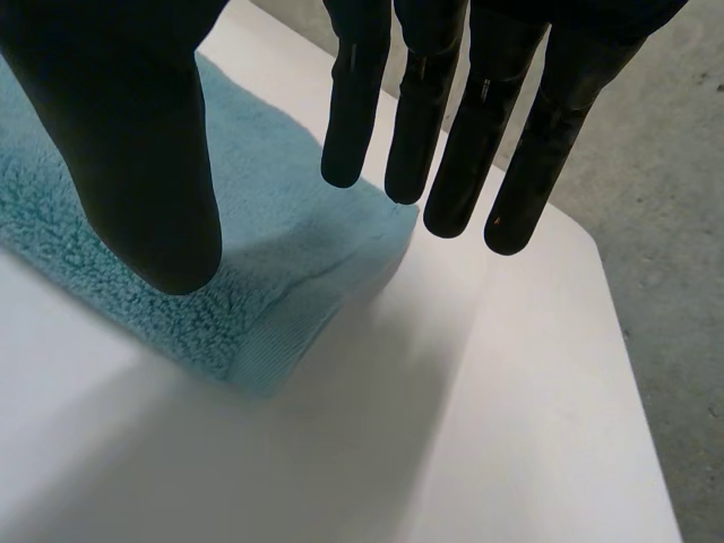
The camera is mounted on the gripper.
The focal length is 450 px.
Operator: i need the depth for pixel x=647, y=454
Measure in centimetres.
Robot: Roughly 25.1 cm.
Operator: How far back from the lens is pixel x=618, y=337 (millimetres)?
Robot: Roughly 357 mm.
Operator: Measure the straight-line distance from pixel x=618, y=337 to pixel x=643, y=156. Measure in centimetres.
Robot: Roughly 31.5 cm.
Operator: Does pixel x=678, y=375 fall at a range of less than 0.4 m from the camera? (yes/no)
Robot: No.
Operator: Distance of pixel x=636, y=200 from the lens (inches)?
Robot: Roughly 22.7 in.
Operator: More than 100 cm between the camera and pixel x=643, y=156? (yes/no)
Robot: No.
